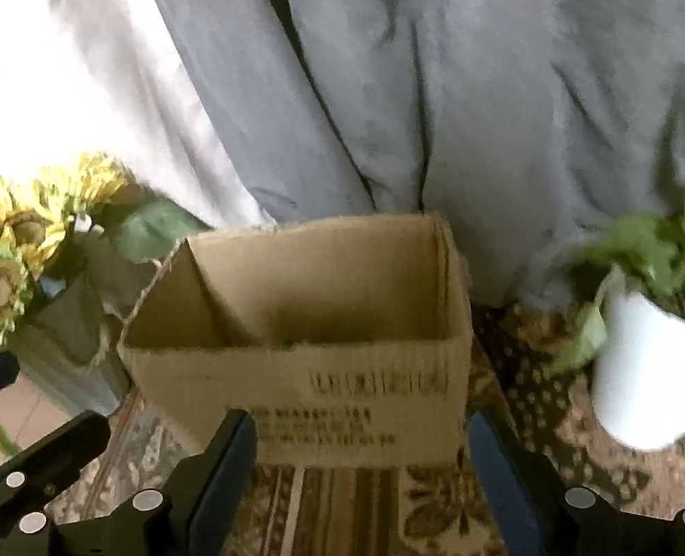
please estimate depth for the spot at (445, 77)
(Unit: mm) Digits only.
260

please estimate depth for the spot at (196, 518)
(Unit: mm) Digits only.
69

please estimate depth for the spot at (642, 180)
(Unit: mm) Digits only.
308

please estimate depth for the spot at (597, 412)
(Unit: mm) Digits only.
316

please estimate depth for the spot at (474, 391)
(Unit: mm) Digits only.
369

please estimate depth for the spot at (144, 69)
(Unit: mm) Digits only.
353

How far back from the lens is the spot at (537, 375)? (Unit: mm) Digits only.
364

